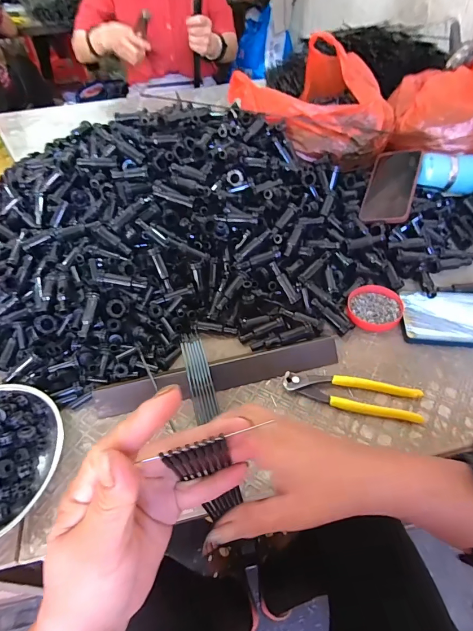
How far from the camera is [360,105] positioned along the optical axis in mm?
697

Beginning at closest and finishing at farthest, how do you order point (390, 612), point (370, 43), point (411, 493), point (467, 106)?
1. point (411, 493)
2. point (390, 612)
3. point (467, 106)
4. point (370, 43)

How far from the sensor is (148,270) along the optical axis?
1.806 feet

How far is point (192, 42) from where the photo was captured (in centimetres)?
119.9

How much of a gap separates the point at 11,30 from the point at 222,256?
2219 millimetres

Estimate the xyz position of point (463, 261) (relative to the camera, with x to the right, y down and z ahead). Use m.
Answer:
(0.364, -0.085, 0.577)

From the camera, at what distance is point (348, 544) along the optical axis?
0.519 m

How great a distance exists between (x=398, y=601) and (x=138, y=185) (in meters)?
0.712

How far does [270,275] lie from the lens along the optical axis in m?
0.531

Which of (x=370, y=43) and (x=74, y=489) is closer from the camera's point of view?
(x=74, y=489)

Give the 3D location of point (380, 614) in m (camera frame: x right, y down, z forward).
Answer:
(0.197, 0.409, 0.456)

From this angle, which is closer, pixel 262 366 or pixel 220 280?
pixel 262 366

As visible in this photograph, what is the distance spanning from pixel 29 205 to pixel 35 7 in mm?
2297

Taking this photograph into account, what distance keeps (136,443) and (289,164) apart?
59.1 centimetres

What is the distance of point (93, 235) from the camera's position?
55.5cm

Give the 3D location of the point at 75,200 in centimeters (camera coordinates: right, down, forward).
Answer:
(-26.5, -18.7, 62.0)

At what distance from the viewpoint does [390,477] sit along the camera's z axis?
241 millimetres

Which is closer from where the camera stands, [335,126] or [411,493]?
[411,493]

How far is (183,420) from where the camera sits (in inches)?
17.33

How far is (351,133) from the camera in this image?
26.48 inches

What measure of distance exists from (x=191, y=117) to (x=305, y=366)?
1.504 ft

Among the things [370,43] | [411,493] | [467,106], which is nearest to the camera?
[411,493]

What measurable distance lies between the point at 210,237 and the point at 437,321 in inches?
13.99
